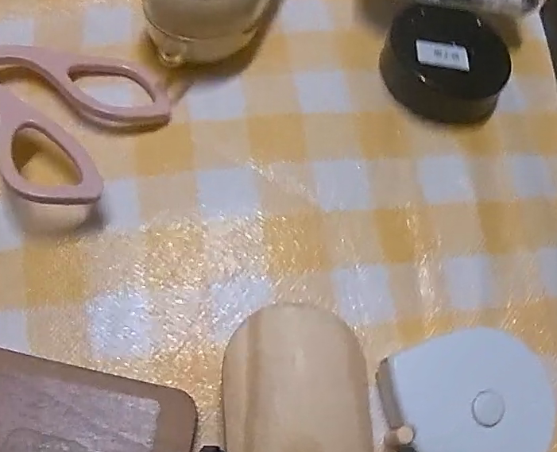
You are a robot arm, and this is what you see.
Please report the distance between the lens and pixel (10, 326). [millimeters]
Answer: 172
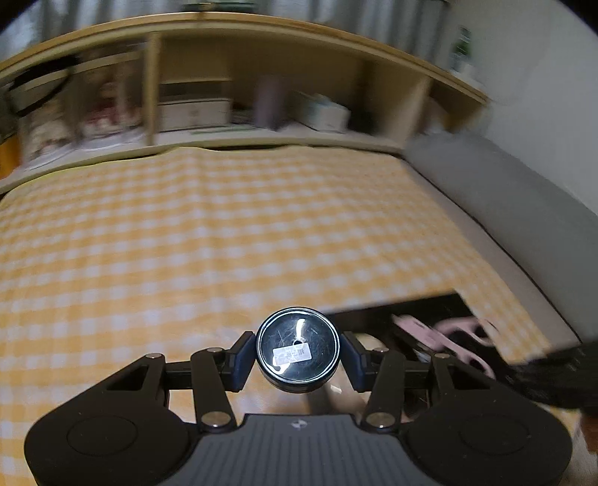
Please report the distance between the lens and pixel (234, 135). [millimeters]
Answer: 560
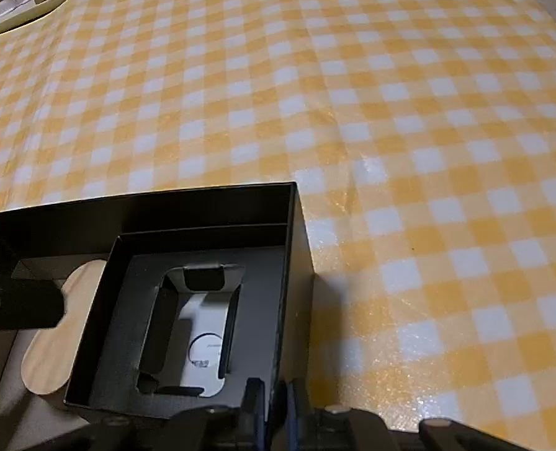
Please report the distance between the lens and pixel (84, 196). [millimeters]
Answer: 326
